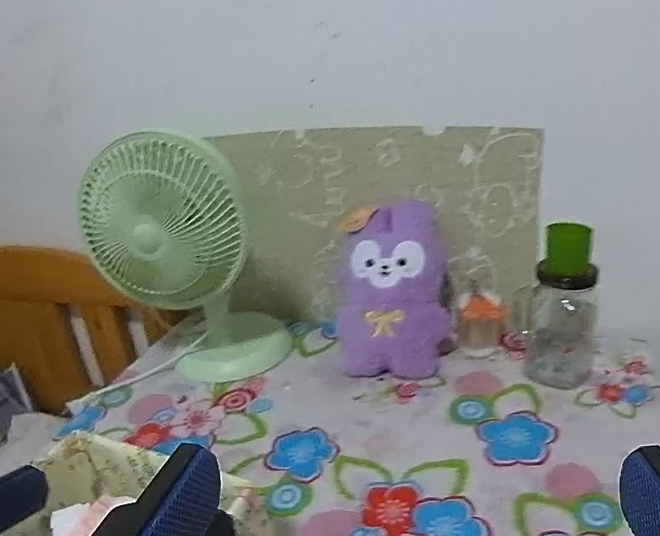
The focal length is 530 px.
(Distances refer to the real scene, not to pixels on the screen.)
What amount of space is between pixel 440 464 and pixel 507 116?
1.390 ft

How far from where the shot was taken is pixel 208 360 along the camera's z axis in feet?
2.238

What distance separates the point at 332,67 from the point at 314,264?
0.282 meters

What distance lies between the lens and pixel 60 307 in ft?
3.141

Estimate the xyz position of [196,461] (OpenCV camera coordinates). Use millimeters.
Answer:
(-29, 40, 103)

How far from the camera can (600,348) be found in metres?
0.626

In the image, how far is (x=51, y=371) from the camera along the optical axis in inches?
40.51

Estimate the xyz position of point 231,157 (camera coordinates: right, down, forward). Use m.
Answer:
(-0.146, -0.161, 0.756)

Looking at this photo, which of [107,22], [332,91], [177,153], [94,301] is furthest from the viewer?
[94,301]

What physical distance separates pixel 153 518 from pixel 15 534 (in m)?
0.381

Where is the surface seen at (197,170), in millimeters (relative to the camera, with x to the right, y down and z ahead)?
(-142, -103, 541)

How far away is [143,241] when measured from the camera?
1.825ft

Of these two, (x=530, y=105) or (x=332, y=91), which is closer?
(x=530, y=105)

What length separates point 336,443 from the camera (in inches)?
20.71

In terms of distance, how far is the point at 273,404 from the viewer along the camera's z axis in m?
0.608

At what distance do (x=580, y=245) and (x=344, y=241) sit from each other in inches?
13.29

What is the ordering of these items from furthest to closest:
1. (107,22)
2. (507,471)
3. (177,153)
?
(107,22), (177,153), (507,471)

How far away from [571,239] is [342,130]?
33.4cm

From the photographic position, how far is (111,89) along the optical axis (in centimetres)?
78.0

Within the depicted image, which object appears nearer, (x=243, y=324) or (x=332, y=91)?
(x=332, y=91)

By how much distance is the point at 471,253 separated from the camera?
2.274ft

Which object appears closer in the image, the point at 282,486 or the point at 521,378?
the point at 282,486

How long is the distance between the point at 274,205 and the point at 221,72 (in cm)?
21.1
